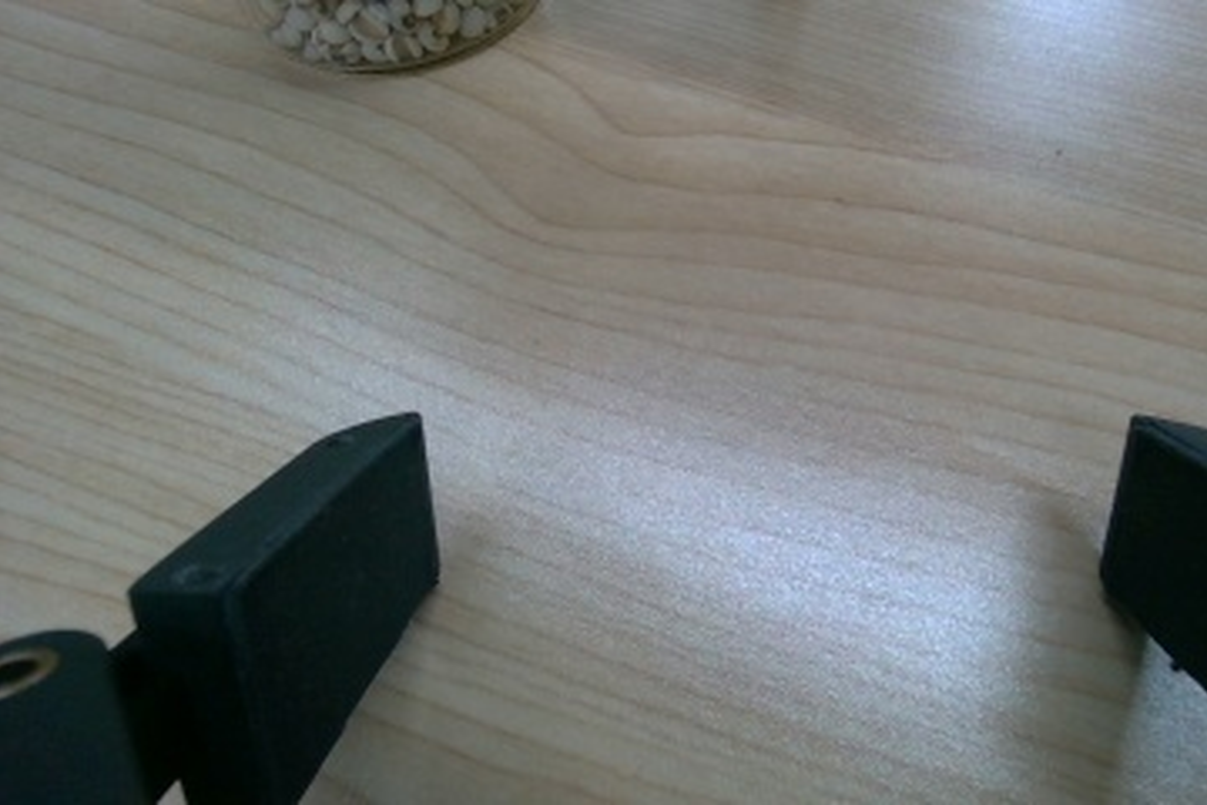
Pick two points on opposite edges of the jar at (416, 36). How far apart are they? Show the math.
True size ≈ 4.5 cm
Opposite edges: (269, 36), (504, 36)
Size in the image = 504 - 269 = 235 px
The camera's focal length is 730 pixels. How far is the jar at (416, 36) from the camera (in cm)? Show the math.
Distance = focal length · true size / size in the image = 730 · 4.5 / 235 = 14.0 cm
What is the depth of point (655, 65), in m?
0.145
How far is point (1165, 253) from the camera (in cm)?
12.4
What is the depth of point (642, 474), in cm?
10.5
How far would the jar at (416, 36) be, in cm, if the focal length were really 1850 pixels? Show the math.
Distance = focal length · true size / size in the image = 1850 · 4.5 / 235 = 35.4 cm
